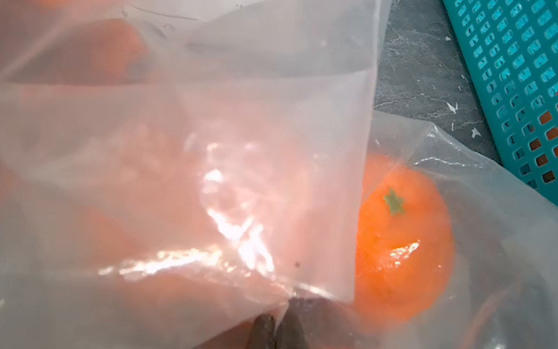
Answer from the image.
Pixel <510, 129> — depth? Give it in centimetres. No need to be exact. About 25 centimetres
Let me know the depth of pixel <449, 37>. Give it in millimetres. About 303 millimetres
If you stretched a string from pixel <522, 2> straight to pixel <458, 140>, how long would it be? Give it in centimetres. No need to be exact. About 10 centimetres
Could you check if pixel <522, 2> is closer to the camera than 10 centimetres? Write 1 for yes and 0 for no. 0
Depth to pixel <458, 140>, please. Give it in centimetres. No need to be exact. About 25 centimetres
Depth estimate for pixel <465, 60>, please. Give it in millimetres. About 298 millimetres
